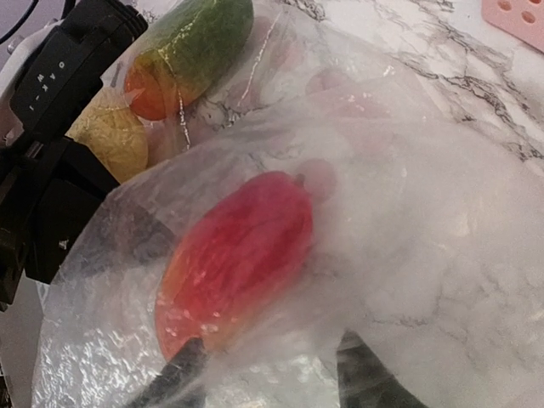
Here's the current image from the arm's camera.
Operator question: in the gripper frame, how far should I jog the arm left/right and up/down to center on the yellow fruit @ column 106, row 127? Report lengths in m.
0.116 m left, then 0.053 m up.

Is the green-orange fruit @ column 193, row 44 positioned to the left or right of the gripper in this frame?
Left.

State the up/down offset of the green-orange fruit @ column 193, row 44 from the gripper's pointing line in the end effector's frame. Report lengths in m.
0.105 m up.

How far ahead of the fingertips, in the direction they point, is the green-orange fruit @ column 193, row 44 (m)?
Around 0.143 m.

